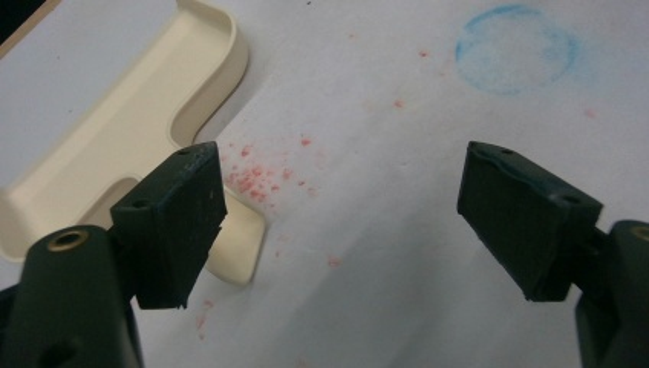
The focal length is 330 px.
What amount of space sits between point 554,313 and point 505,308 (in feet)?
0.045

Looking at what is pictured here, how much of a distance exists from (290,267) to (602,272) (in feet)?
0.328

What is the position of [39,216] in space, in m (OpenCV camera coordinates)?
(-0.173, 0.020, 0.199)

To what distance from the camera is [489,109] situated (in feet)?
0.443

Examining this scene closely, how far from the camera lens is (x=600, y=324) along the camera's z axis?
6.4 centimetres

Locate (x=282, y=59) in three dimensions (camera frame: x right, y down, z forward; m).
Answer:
(-0.024, -0.070, 0.186)

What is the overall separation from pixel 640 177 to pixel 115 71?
0.978ft

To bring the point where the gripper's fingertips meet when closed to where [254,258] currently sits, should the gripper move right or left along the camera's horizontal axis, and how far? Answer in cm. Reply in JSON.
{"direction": "left", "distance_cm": 3.4}

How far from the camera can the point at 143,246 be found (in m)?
0.072

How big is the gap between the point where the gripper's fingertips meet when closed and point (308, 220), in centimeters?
4.1

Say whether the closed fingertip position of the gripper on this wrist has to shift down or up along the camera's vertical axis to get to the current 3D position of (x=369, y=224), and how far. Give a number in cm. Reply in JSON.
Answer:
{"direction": "down", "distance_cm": 2.1}

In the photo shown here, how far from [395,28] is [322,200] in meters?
0.097

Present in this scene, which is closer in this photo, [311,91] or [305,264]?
[305,264]

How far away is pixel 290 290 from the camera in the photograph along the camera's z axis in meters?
0.132

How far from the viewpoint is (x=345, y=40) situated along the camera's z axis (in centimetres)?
17.6

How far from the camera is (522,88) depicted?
13.4 cm

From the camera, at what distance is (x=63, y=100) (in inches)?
9.69

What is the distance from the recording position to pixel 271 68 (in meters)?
0.185

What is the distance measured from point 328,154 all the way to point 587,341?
109 millimetres

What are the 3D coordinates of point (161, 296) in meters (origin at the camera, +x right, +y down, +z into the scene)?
(-0.038, 0.026, 0.077)

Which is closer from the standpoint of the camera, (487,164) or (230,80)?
(487,164)

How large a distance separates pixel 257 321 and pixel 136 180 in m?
0.088

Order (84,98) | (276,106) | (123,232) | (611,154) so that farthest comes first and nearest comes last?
(84,98) → (276,106) → (611,154) → (123,232)

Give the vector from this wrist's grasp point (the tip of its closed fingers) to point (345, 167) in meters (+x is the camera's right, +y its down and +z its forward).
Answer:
(0.004, -0.003, 0.038)

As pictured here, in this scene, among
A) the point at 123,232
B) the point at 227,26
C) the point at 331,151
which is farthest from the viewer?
the point at 227,26

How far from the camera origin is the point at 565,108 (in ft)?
0.412
